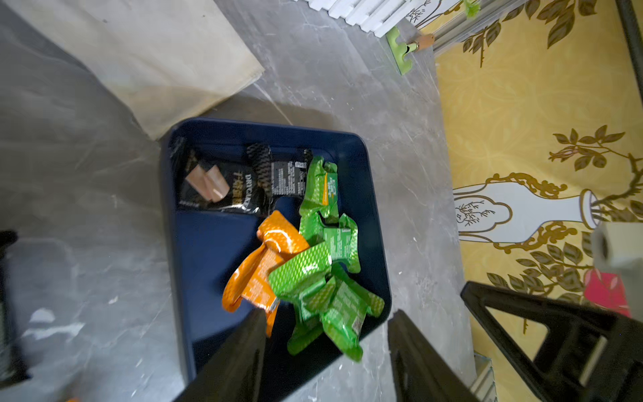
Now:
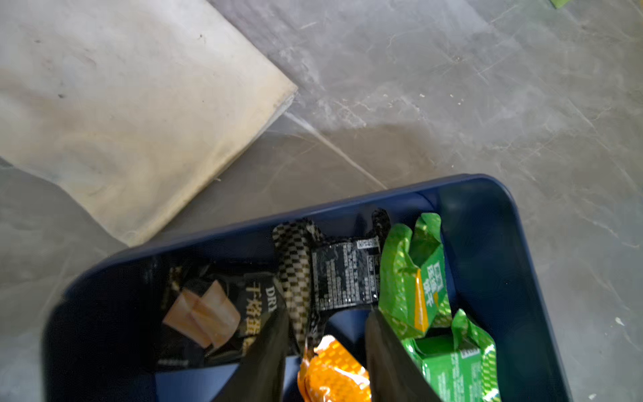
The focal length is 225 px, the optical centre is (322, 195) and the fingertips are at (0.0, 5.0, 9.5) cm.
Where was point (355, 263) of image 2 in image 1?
[294, 173]
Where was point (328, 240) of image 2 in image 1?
[279, 159]
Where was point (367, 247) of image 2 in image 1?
[300, 167]
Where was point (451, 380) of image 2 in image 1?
[336, 241]
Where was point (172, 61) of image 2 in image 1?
[183, 24]
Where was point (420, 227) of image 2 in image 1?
[327, 165]
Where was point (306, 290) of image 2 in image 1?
[268, 180]
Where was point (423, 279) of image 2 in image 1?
[327, 181]
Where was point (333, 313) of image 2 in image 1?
[280, 196]
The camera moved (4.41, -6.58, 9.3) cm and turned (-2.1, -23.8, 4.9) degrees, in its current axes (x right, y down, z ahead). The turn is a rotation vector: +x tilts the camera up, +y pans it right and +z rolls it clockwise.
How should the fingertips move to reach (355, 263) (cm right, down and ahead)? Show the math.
Same point in image 1: (294, 173)
Lens distortion: small
Corrected for the turn = (294, 173) rotated by (2.1, 23.8, -4.9) degrees = (387, 162)
Parallax in y = 162 - 263 = -101 px
Pixels from centre = 162 - 195 = -33 px
Depth = (focal length * move down - pixels from centre * move ahead) / parallax = (225 * (-6.58) - (-33) * 9.3) / (-101) = (-1480.5 - (-306.9)) / (-101) = -1173.6 / (-101) = 11.6 cm
Right of the camera ≈ 1.7 cm
Down from the camera ≈ 3.3 cm
From the fingertips = (right, down, depth) - fingertips = (1.7, 3.3, 11.6) - (0.0, 5.0, 9.5) = (1.7, -1.7, 2.1) cm
Between the fingers? no
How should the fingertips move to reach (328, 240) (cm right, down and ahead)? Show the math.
Same point in image 1: (279, 159)
Lens distortion: small, but non-square pixels can throw off triangulation
Depth by eye ≈ 13.4 cm
Right of the camera ≈ 0.4 cm
Down from the camera ≈ 2.5 cm
From the fingertips = (right, down, depth) - fingertips = (0.4, 2.5, 13.4) - (0.0, 5.0, 9.5) = (0.4, -2.5, 3.9) cm
Between the fingers? no
